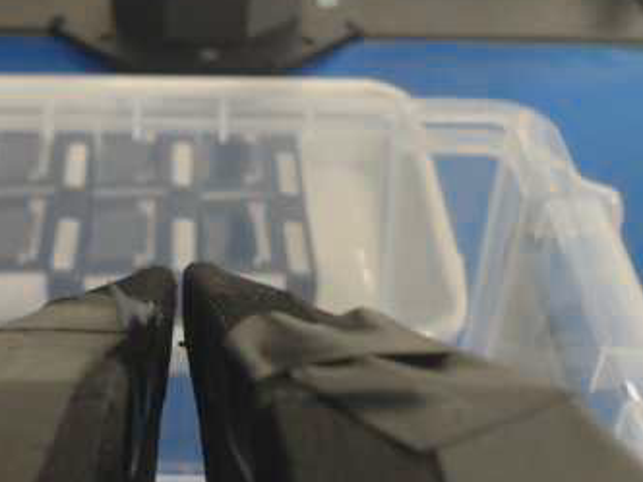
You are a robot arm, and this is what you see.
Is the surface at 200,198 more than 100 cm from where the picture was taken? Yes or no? no
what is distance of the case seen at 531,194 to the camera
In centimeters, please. 41.2 cm
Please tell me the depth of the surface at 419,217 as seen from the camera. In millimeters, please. 450 mm
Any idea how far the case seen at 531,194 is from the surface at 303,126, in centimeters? 8.2 cm
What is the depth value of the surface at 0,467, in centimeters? 7.5 cm
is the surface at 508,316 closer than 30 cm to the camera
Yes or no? no
